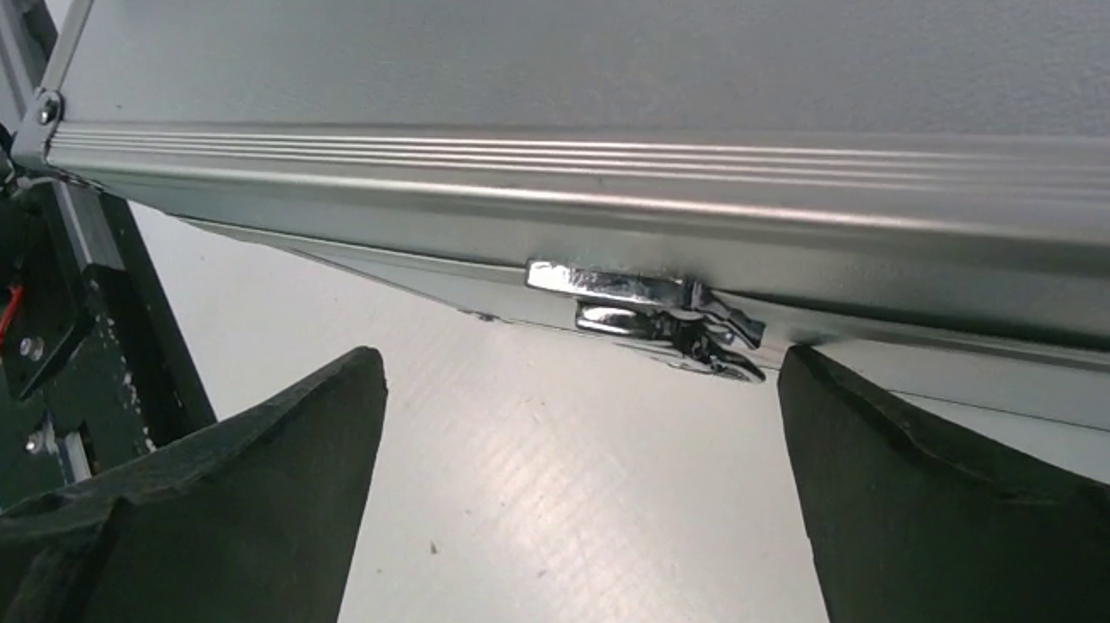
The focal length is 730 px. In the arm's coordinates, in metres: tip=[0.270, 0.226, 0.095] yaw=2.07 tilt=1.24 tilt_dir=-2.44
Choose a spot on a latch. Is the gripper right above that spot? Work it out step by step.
Latch: pixel (666, 319)
Where the gripper would land: (732, 407)
Error right in the image ≈ 0.029 m (as if seen from straight overhead; perspective puts the point's pixel left of the landing spot)
Error up in the image ≈ 0.001 m
Image right, in the arm's axes = (cos(yaw), sin(yaw)) = (cos(2.07), sin(2.07)) = (-0.479, 0.878)
Image up, in the arm's axes = (-sin(yaw), cos(yaw)) = (-0.878, -0.479)
Move = error right * image right + error up * image up = 0.029 * (-0.479, 0.878) + 0.001 * (-0.878, -0.479) = (-0.015, 0.025) m
New position = tip + move = (0.270, 0.226) + (-0.015, 0.025) = (0.255, 0.251) m
Length of the move = sqrt((-0.015)^2 + 0.025^2) = 0.029 m
Lined up (within 0.02 m)? 0.029 >= 0.02, so no
